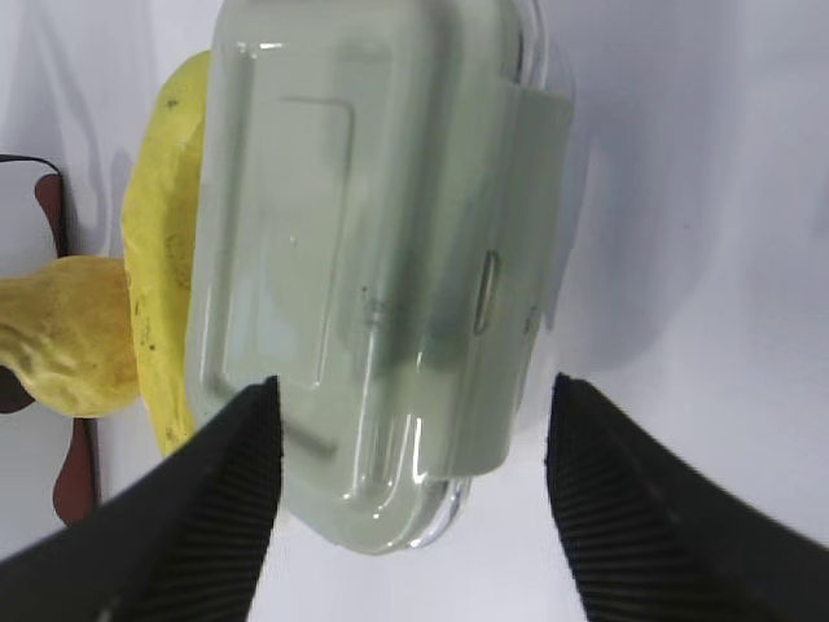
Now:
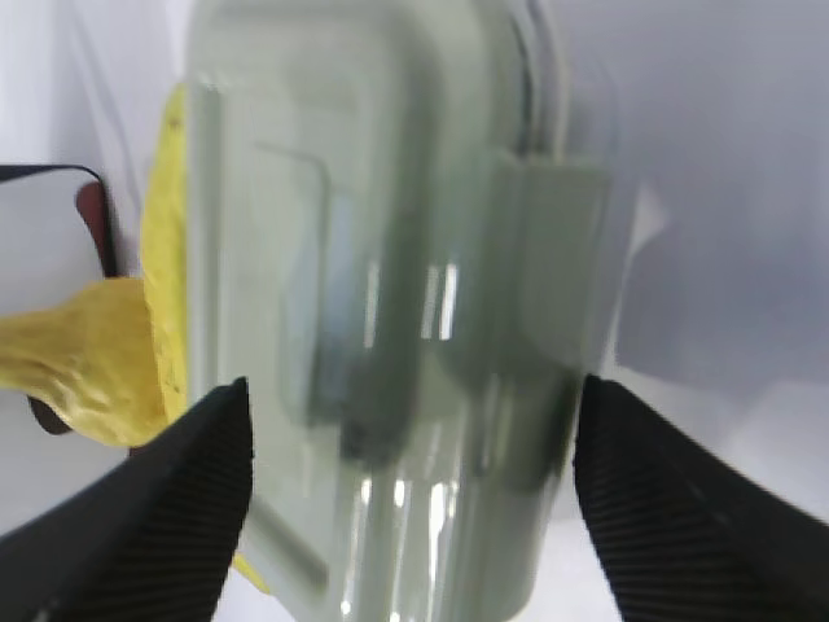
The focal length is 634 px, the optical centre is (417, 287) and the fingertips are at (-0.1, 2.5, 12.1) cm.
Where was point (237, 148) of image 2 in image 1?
[264, 103]
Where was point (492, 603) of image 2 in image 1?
[477, 449]
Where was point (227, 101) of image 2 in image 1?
[257, 63]
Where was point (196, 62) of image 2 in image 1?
[229, 30]
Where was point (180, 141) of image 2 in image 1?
[180, 114]
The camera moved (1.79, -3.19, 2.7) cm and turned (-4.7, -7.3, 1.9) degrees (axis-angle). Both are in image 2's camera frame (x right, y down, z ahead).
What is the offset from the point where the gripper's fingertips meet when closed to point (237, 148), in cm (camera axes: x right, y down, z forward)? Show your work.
Same point in image 1: (264, 103)
Lens distortion: small
With the camera's turn undone = (264, 103) rotated by (4.7, 7.3, -1.9) degrees = (338, 54)
Shift in x = 338 − 237 = 101 px
Pixels from centre = 338 − 417 = -79 px
Depth = (focal length × move right − pixels from centre × move ahead) ÷ shift = (634 × 1.79 − (-79) × 2.7) ÷ 101 = (1134.86 − (-213.3)) ÷ 101 = 1348.16 ÷ 101 = 13.3 cm
Right of the camera = (x − centre x) × depth ÷ focal length = (237 − 417) × 13.3 ÷ 634 = -3.8 cm
Down from the camera = (y − centre y) × depth ÷ focal length = (148 − 287) × 13.3 ÷ 634 = -2.9 cm
Offset = (right, down, depth) − fingertips = (-3.8, -2.9, 13.3) − (-0.1, 2.5, 12.1) = (-3.7, -5.4, 1.2) cm
Between the fingers? no
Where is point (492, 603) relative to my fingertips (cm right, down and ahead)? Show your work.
Same point in image 1: (477, 449)
Lens distortion: small
With the camera's turn undone = (477, 449) rotated by (4.7, 7.3, -1.9) degrees = (563, 394)
Shift in y = 394 − 603 = -209 px
Pixels from centre = 394 − 287 = 107 px
Depth = (focal length × move down − pixels from centre × move ahead) ÷ shift = (634 × (-3.19) − 107 × 2.7) ÷ (-209) = (-2022.46 − 288.9) ÷ (-209) = -2311.36 ÷ (-209) = 11.1 cm
Right of the camera = (x − centre x) × depth ÷ focal length = (492 − 417) × 11.1 ÷ 634 = 1.3 cm
Down from the camera = (y − centre y) × depth ÷ focal length = (603 − 287) × 11.1 ÷ 634 = 5.5 cm
Offset = (right, down, depth) − fingertips = (1.3, 5.5, 11.1) − (-0.1, 2.5, 12.1) = (1.4, 3.0, -1.0) cm
Between the fingers? no
